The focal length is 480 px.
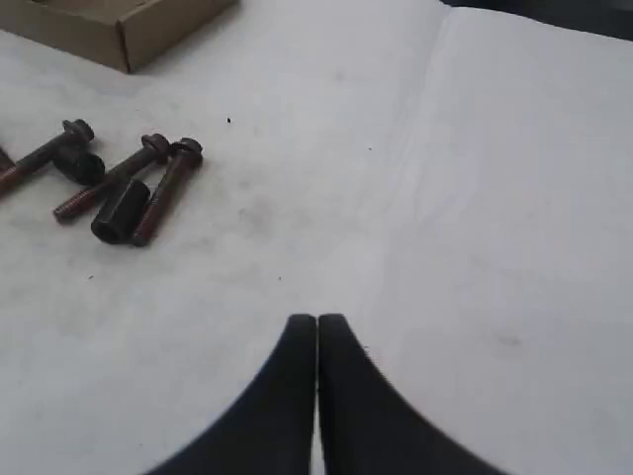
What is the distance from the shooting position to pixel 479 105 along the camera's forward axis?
349 millimetres

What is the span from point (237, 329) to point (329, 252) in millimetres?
63

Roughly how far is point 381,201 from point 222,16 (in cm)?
23.8

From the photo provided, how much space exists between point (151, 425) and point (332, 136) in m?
0.20

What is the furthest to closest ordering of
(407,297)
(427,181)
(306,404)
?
(427,181) > (407,297) > (306,404)

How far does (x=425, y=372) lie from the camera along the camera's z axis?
8.39 inches

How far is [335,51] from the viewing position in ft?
1.26

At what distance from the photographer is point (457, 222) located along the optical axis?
27.3 centimetres

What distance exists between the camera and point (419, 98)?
35.1 centimetres

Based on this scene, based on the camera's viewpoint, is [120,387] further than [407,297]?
No

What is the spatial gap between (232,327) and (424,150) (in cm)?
16.9

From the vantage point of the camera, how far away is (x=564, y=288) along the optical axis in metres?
0.25

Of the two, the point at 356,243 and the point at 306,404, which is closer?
the point at 306,404

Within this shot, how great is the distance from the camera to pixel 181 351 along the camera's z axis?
0.696 ft

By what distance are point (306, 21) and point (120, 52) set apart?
0.511 ft

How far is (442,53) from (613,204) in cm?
17.7

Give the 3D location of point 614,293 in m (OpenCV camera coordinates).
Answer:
(0.151, 0.039, 0.248)

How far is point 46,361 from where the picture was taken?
20.5 cm

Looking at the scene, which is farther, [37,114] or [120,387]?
[37,114]

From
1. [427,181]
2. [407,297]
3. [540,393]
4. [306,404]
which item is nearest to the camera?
[306,404]

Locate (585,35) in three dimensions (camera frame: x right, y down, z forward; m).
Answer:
(0.235, -0.159, 0.428)

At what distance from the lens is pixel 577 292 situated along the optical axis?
9.71 inches

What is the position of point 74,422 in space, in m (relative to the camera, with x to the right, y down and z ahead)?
(-0.095, 0.080, 0.190)
